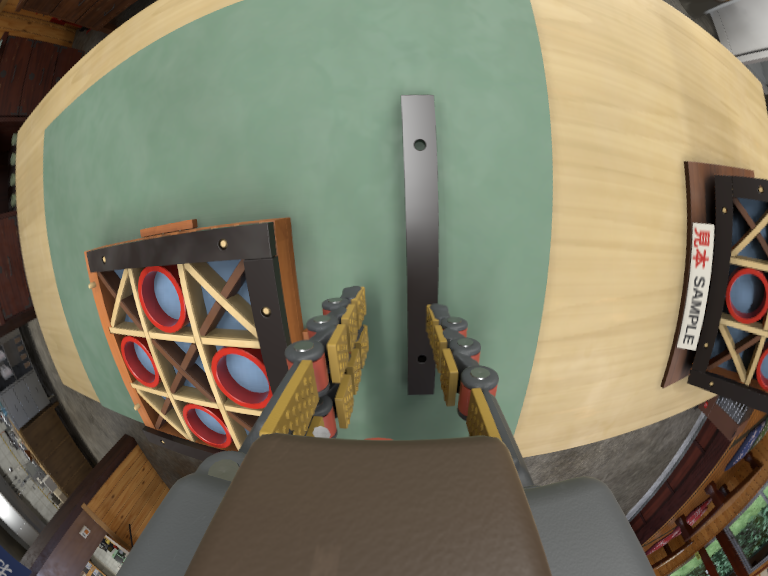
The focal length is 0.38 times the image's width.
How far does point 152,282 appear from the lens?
0.761ft

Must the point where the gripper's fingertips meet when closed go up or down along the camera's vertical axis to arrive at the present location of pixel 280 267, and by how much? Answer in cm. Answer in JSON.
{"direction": "up", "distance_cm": 4.0}

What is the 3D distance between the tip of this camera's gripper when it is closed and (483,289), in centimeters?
10.0

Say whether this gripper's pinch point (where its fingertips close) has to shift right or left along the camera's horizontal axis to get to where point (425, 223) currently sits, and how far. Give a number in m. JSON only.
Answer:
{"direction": "right", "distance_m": 0.023}

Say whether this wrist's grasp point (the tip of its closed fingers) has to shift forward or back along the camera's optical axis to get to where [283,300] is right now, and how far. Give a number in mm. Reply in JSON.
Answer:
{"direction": "forward", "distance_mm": 40}

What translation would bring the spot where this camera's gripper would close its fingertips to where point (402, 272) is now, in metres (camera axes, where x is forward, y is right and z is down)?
(0.063, 0.008, -0.038)

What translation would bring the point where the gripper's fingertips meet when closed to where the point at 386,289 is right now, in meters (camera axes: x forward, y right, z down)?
(0.068, -0.005, -0.024)

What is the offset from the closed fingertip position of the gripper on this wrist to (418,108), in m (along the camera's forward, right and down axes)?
(0.014, 0.018, -0.154)

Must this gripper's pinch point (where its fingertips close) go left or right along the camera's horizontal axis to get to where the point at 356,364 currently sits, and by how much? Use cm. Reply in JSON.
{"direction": "left", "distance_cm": 2.1}

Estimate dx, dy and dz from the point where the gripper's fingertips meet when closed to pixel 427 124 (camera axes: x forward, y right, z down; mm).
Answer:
(18, 24, -142)

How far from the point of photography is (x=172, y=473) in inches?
70.00

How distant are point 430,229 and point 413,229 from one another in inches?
0.49

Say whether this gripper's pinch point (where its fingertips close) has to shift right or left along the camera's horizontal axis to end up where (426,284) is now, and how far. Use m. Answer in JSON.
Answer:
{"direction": "right", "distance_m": 0.025}

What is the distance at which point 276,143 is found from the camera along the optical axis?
0.203 m

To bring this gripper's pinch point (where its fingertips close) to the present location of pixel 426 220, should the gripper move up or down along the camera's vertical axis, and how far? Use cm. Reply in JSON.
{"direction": "up", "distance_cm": 7.4}

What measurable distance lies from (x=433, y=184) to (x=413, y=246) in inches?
1.88

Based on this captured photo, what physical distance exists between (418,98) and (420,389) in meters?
0.239

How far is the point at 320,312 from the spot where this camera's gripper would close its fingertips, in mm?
99

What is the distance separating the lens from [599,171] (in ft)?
0.657

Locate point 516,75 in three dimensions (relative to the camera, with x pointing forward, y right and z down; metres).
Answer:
(0.173, 0.106, -0.169)
